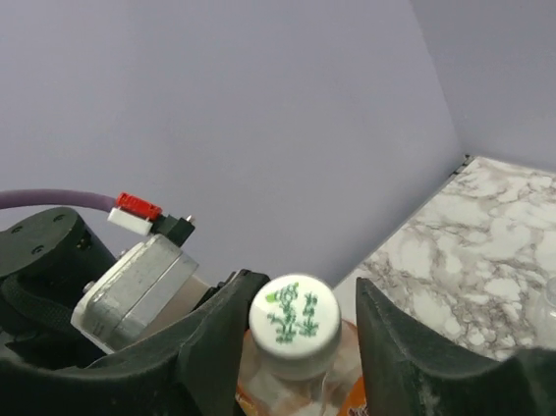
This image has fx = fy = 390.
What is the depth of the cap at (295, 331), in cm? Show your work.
Real span ~ 3.5 cm
Opposite edges: (295, 274), (295, 379)
Span in pixels = 379 - 274 = 105 px
Distance = focal length * real span / span in pixels = 390 * 3.5 / 105 = 13.0 cm
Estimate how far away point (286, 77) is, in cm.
63.6
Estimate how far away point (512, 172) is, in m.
0.78
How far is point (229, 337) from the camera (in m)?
0.10
